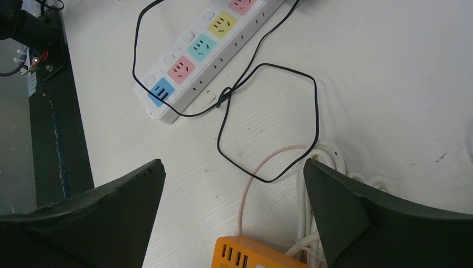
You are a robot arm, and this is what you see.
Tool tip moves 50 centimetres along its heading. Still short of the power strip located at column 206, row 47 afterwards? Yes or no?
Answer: no
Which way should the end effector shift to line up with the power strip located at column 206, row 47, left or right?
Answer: left
